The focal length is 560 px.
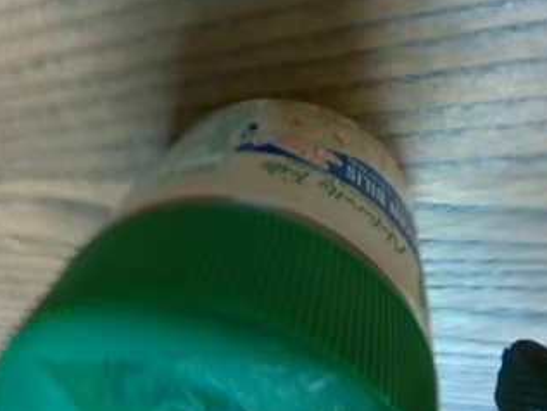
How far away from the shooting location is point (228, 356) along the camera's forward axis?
0.069 m

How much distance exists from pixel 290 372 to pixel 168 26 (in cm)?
9.6

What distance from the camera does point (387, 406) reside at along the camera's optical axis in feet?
0.236

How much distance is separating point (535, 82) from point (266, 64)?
62mm

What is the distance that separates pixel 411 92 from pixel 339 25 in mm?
24

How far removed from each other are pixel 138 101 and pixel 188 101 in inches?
0.55

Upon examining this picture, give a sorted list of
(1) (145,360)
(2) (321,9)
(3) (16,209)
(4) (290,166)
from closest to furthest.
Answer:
(1) (145,360), (4) (290,166), (2) (321,9), (3) (16,209)

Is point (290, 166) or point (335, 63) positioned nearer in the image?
point (290, 166)

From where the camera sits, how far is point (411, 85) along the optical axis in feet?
0.436

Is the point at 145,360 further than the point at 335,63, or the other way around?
the point at 335,63

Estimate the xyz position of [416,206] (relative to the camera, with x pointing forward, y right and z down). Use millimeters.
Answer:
(147, 36, 0)

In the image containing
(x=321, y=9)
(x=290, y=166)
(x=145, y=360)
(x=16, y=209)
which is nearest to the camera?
(x=145, y=360)

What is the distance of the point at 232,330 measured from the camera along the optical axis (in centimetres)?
7.0

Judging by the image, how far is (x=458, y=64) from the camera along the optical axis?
129 mm

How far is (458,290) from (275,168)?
8.1cm

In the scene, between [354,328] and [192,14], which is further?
[192,14]

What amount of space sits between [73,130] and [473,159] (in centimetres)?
10.6

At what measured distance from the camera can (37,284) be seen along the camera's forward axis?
0.593ft

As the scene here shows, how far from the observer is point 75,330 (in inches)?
2.84

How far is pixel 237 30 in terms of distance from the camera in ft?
0.437

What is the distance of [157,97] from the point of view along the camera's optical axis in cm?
14.4

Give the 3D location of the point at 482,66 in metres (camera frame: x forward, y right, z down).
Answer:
(0.129, 0.047, -0.032)

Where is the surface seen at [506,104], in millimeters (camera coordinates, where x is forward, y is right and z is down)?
(132, 54, -24)
